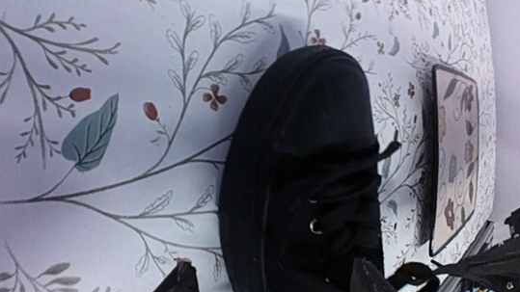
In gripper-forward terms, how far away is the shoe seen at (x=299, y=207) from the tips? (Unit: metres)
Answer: 0.051 metres
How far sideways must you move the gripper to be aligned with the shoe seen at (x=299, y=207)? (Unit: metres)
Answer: right 0.011 metres
